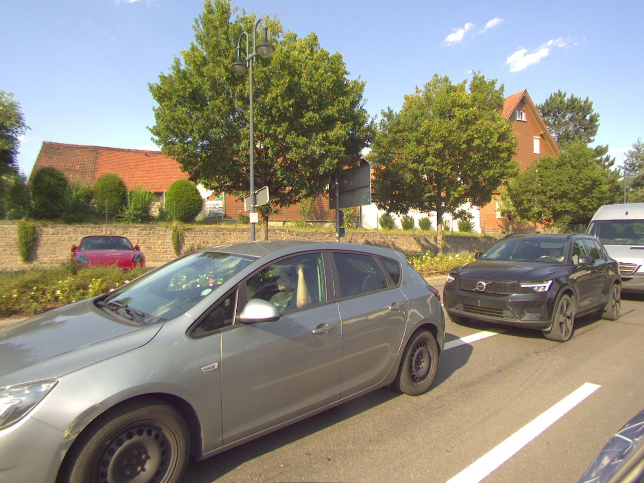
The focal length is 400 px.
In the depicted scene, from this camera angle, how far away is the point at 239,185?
15483mm

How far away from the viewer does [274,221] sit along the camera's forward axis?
27.1m

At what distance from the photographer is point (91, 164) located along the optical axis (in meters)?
37.2

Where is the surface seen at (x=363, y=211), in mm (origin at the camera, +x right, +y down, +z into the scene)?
(3112, -2217, 30263)

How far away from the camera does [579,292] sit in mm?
6447

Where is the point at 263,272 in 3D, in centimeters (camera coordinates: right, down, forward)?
(-42, 22, 285)

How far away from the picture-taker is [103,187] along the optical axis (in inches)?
808

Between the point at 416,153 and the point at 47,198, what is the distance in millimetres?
17789

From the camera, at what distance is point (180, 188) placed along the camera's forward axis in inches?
869

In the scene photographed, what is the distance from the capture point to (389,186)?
18.4 meters

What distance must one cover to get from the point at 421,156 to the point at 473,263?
35.0 feet

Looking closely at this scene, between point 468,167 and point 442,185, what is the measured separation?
4.63ft

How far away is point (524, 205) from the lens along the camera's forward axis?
2531 centimetres

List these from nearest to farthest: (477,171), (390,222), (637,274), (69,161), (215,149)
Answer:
(637,274) < (215,149) < (477,171) < (390,222) < (69,161)

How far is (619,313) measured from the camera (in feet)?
26.0

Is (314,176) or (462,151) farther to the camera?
(462,151)

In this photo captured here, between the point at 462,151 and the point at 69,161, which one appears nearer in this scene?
the point at 462,151

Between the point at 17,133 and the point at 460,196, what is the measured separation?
22.3 metres

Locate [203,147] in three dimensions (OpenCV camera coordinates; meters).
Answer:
(-3.59, -2.74, 11.88)

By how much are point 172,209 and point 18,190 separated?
729cm

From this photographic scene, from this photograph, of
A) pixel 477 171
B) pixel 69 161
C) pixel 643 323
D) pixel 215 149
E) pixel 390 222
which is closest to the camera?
pixel 643 323

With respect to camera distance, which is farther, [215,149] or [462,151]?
[462,151]

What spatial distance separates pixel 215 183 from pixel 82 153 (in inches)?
1296
